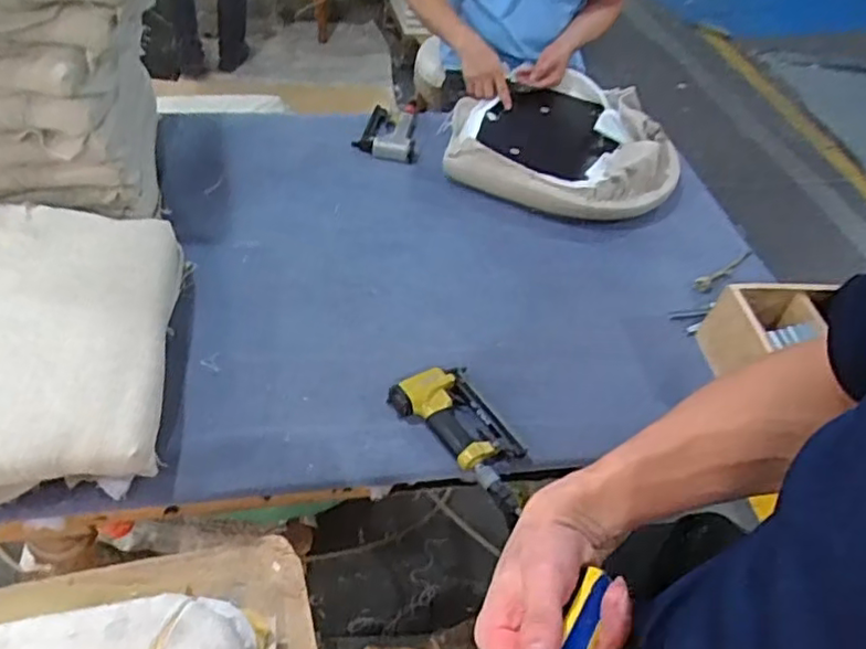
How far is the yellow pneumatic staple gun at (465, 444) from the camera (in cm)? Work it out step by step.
Endpoints: (393, 384), (520, 512)
True size ≈ 28.1 cm
Size in the image = sqrt((520 - 393)^2 + (512 - 384)^2) = 180 px
Focal length ≈ 690 px
Distance from the camera = focal length * true size / size in the image = 690 * 28.1 / 180 = 107.7 cm
